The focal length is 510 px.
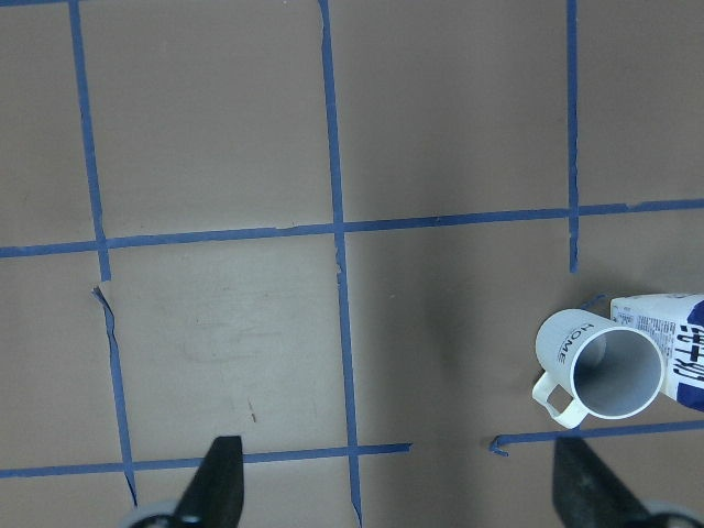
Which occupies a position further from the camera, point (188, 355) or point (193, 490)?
point (188, 355)

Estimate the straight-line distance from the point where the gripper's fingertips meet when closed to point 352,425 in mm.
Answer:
398

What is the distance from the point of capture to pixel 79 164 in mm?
505

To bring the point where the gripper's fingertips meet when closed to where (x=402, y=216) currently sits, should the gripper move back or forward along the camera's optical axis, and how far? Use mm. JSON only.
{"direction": "forward", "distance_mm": 358}

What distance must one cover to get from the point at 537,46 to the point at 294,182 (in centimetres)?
27.4

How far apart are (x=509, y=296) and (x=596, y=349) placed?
0.351ft

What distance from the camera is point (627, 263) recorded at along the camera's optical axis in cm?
52.9

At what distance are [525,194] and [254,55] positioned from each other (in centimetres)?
30.2

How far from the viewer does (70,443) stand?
538 millimetres

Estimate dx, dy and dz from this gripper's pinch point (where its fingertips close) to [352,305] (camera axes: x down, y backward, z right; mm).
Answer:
(-17, -367, -15)

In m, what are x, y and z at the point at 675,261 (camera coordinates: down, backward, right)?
(-0.005, -0.530, 0.334)

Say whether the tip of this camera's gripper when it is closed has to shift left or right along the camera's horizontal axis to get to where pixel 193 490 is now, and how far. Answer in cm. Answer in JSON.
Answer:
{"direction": "left", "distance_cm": 4.9}

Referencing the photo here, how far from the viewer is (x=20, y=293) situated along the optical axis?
51.9cm

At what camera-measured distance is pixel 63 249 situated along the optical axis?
514 mm

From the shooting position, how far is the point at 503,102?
507mm

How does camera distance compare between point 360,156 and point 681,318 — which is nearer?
point 681,318

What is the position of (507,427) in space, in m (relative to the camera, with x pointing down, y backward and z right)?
(0.173, -0.546, 0.163)

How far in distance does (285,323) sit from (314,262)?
71 millimetres

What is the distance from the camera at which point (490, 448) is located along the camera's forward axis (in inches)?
21.57

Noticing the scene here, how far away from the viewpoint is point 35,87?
1.625 feet

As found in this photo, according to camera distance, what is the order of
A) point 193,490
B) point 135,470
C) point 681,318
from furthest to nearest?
point 135,470 > point 681,318 > point 193,490

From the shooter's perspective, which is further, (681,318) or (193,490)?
(681,318)

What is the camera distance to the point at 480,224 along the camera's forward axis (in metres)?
0.52

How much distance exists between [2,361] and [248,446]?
0.880 ft

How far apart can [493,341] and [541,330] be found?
0.164 ft

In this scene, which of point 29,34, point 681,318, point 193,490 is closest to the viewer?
point 193,490

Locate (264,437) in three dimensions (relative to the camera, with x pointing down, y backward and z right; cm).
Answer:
(18.2, -54.2, -9.6)
